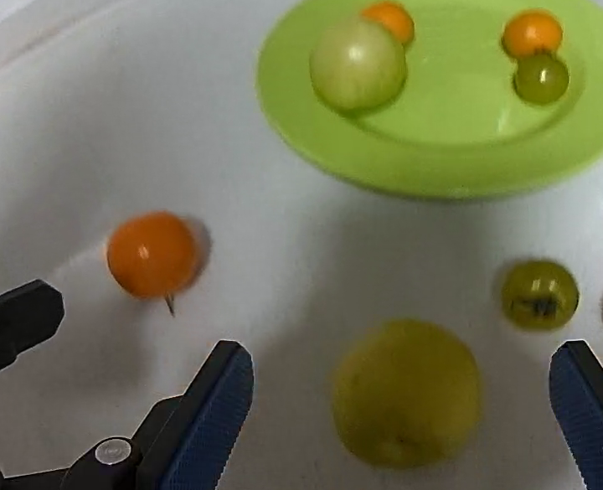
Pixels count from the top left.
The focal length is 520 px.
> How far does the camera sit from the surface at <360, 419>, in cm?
14.6
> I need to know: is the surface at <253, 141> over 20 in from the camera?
no
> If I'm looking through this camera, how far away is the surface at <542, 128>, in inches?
9.1
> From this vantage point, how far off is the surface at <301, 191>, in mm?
250
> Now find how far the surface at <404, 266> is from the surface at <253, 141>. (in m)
0.114
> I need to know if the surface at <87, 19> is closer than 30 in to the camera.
yes
